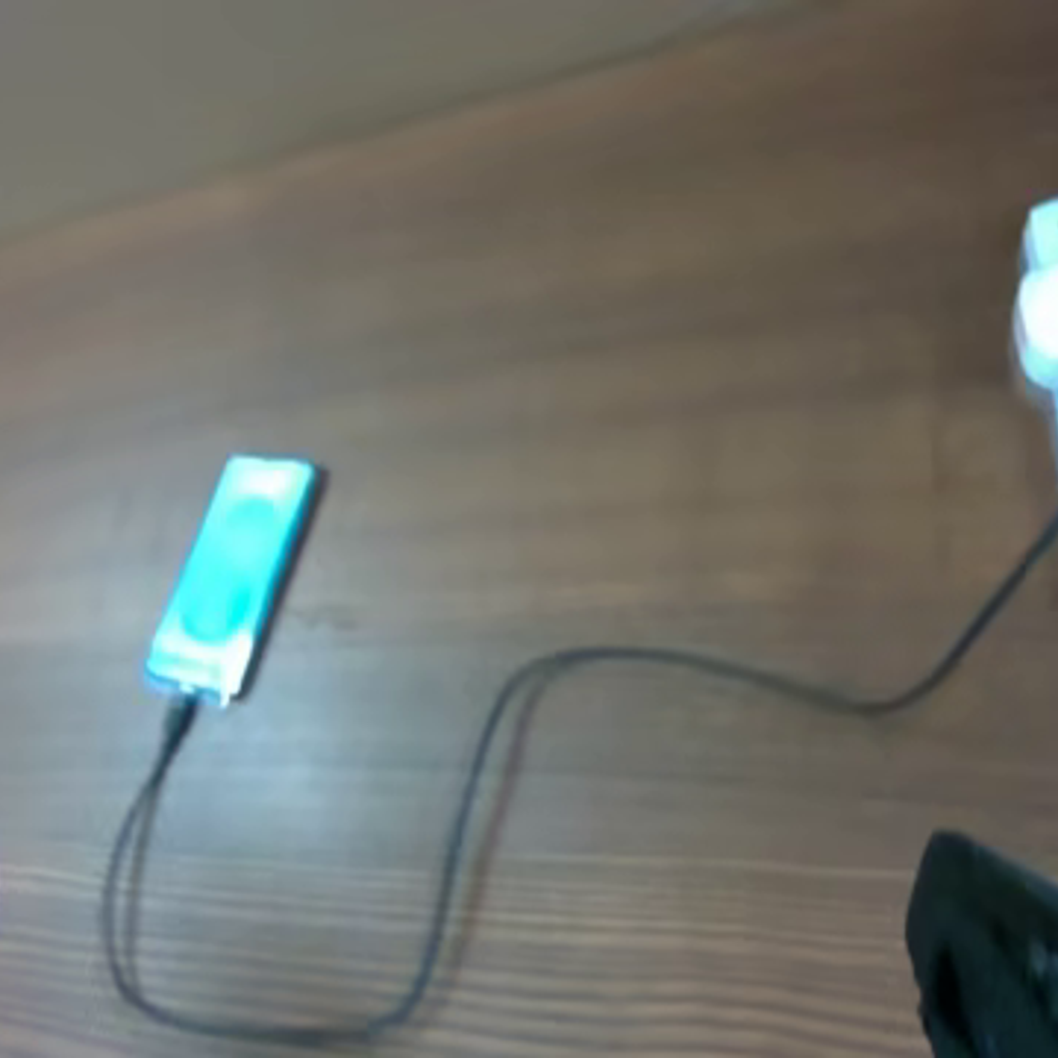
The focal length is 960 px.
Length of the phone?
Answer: That's around 14.9 centimetres.
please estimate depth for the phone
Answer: The depth is 54.3 centimetres.
